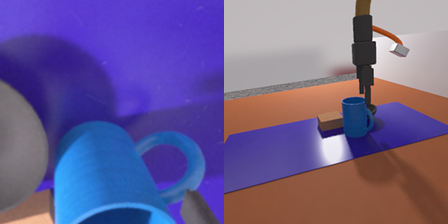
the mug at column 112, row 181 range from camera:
6 inches
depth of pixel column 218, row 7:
9 inches
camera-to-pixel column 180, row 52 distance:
9 inches
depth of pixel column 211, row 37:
9 inches
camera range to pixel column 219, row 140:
11 inches
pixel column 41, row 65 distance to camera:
9 inches
